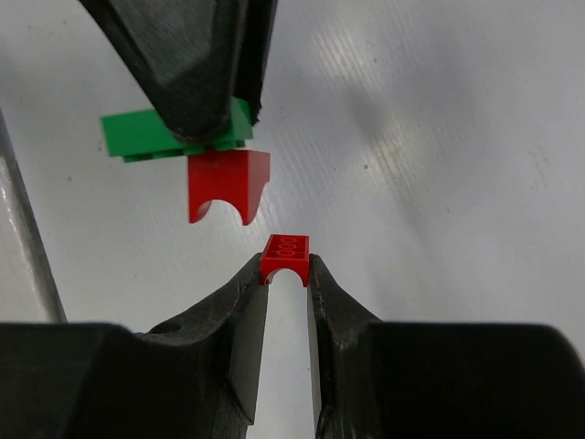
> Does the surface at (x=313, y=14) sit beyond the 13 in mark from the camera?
no
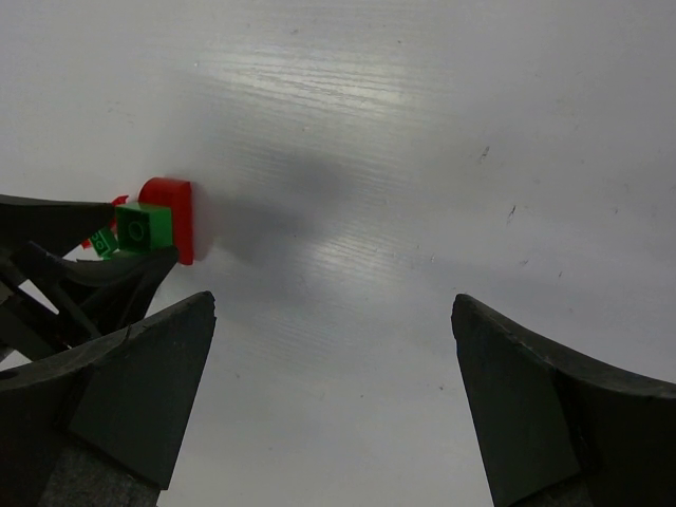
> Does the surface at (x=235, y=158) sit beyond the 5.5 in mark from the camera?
yes
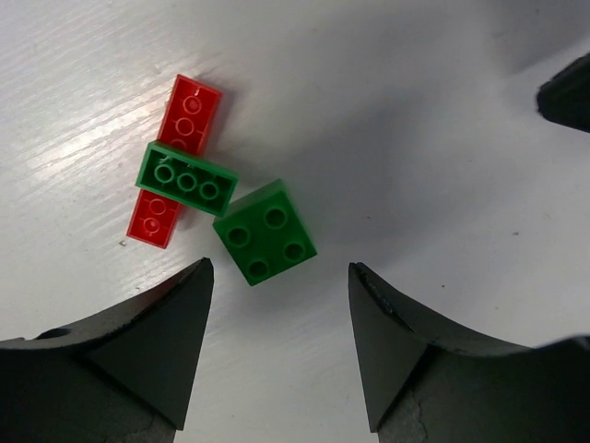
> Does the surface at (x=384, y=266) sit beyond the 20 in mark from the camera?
no
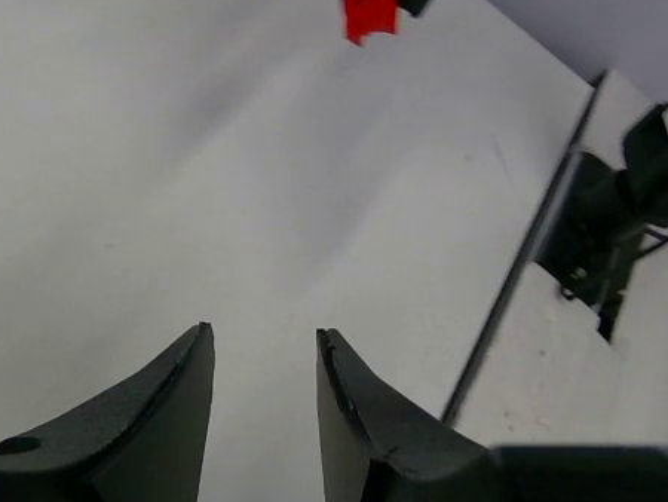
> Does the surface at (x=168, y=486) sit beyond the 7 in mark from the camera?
no
